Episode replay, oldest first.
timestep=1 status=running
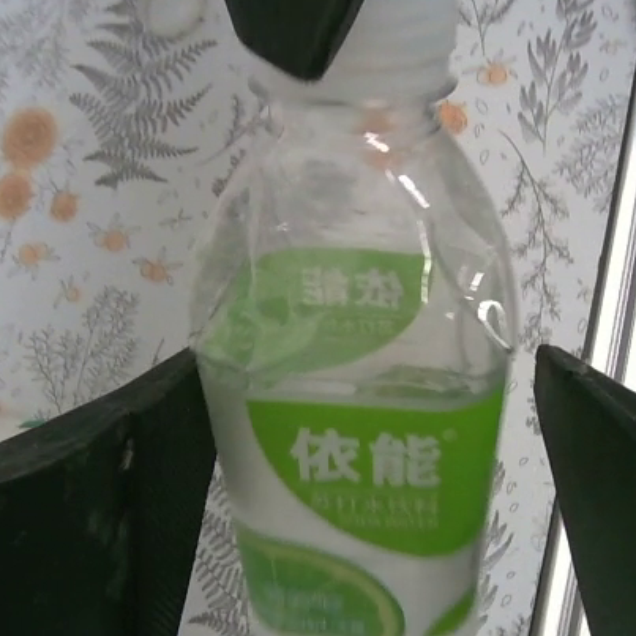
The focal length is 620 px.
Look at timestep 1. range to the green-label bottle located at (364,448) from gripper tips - 1.9 inches
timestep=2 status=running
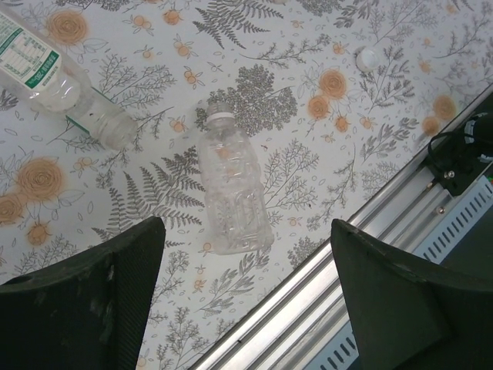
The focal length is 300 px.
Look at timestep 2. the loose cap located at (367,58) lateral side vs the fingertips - Right
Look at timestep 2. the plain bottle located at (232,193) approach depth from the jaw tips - 5.5 inches
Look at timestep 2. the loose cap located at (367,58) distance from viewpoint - 16.2 inches
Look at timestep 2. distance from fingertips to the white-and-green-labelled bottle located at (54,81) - 9.6 inches
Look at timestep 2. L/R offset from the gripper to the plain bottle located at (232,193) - Left 0.6 inches
